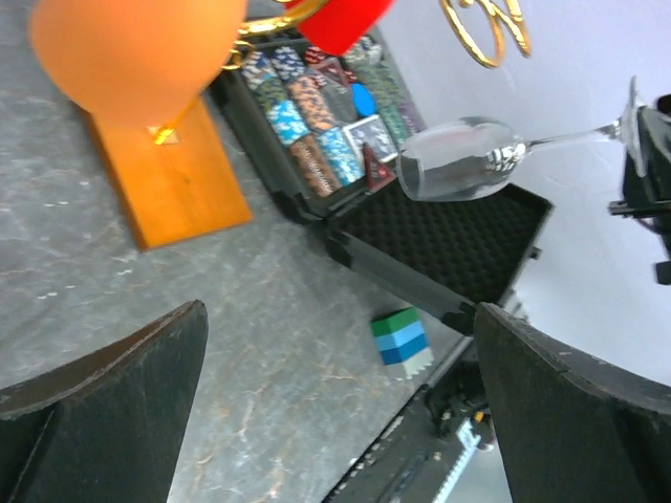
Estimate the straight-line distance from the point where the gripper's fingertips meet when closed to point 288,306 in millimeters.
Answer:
362

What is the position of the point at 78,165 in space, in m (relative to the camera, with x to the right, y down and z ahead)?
(-0.221, -0.074, 0.393)

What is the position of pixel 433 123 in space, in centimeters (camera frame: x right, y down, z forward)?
(19.5, -25.5, 89.5)

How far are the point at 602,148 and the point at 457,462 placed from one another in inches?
21.80

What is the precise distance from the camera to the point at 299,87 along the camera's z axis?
1.749ft

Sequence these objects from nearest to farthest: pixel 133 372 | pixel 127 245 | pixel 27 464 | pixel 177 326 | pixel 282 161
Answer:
pixel 27 464
pixel 133 372
pixel 177 326
pixel 127 245
pixel 282 161

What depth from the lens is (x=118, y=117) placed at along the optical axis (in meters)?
0.240

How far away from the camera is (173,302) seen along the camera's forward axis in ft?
1.361

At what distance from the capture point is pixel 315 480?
1.506 ft

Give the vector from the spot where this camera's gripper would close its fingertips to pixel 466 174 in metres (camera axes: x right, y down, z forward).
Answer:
(0.104, -0.082, 0.216)

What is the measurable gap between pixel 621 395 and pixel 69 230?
1.320ft

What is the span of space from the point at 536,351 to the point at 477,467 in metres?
0.649

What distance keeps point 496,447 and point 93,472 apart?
0.735 m

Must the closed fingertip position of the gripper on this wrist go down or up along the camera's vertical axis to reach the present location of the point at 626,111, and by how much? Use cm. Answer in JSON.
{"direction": "up", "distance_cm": 11.9}

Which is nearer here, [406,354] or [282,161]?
[282,161]

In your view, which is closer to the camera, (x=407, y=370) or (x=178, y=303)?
(x=178, y=303)

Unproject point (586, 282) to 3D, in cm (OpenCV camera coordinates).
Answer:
(46.7, 5.7, 82.4)

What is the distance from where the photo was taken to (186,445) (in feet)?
1.257

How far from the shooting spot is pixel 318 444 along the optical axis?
47.5 cm

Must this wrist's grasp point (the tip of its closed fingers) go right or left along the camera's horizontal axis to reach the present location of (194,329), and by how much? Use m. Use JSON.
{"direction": "left", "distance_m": 0.044}

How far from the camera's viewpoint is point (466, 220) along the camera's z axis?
2.037 ft

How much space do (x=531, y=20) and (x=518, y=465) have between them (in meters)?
0.822

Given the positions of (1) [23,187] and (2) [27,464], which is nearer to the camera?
(2) [27,464]

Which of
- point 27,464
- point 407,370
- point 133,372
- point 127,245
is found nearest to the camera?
point 27,464

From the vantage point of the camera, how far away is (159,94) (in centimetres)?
22.5

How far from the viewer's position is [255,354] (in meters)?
0.456

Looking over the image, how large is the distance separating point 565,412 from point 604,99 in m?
0.793
